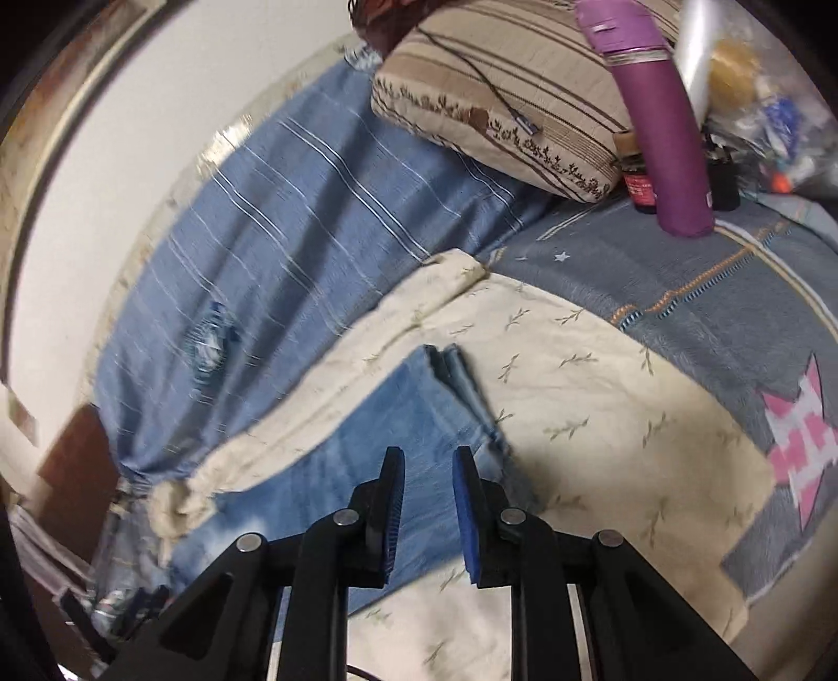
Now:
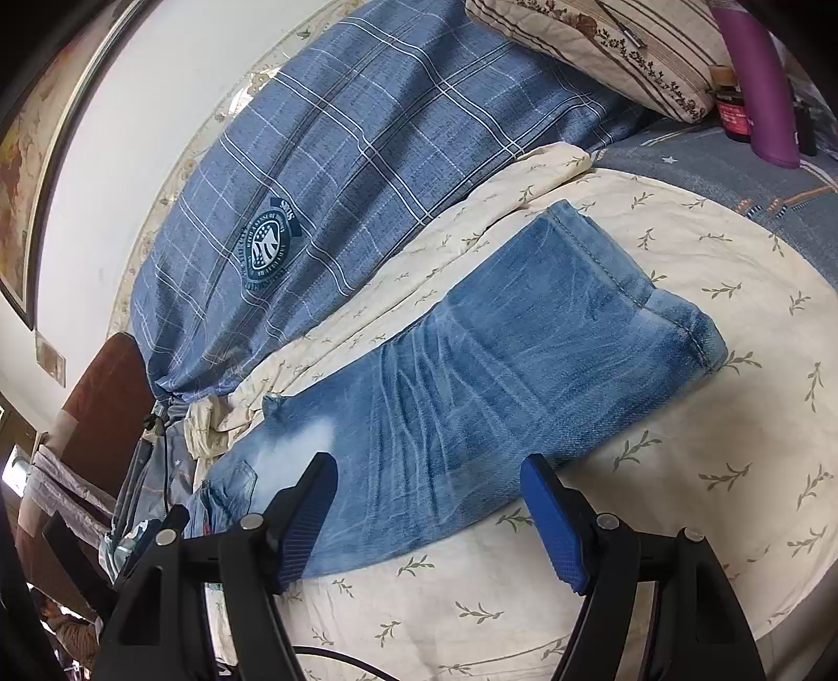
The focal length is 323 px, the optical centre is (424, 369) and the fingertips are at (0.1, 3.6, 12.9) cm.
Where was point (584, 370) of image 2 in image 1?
[412, 517]
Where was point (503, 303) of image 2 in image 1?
[372, 443]
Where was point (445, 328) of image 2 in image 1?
[333, 461]
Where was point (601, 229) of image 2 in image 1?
[461, 367]
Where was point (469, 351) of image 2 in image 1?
[346, 485]
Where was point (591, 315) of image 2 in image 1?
[435, 460]
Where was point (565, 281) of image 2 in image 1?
[418, 427]
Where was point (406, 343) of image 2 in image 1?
[310, 466]
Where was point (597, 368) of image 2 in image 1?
[421, 516]
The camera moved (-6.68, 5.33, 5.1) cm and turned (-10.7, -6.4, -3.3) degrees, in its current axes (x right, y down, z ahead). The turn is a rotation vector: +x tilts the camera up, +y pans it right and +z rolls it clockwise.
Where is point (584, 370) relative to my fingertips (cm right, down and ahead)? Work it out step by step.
Match in image 1: (412, 517)
Lens distortion: too large to triangulate
Estimated depth ≈ 14.0 cm
Right of the camera ≈ 7.6 cm
Down from the camera ≈ 0.0 cm
Offset = (right, down, depth) − fingertips = (7.6, 0.0, 14.0) − (0.1, 3.6, 12.9) = (7.5, -3.6, 1.1) cm
Would closing now pinch that exact spot? no
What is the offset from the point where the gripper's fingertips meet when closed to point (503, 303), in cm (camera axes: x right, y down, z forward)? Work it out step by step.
Match in image 1: (372, 443)
Lens distortion: small
With the camera's turn undone = (372, 443) rotated by (10.7, 6.4, 3.3) degrees = (407, 379)
Disparity in x = 407 − 503 = -96 px
Pixels from centre = 407 − 424 = -17 px
Depth = (focal length × move right − pixels from centre × move ahead) ÷ disparity = (323 × (-6.68) − (-17) × 5.1) ÷ (-96) = (-2157.64 − (-86.7)) ÷ (-96) = -2070.94 ÷ (-96) = 21.6 cm
Right of the camera ≈ 5.4 cm
Down from the camera ≈ -4.6 cm
Offset = (right, down, depth) − fingertips = (5.4, -4.6, 21.6) − (0.1, 3.6, 12.9) = (5.3, -8.2, 8.7) cm
Would closing now pinch that exact spot? no
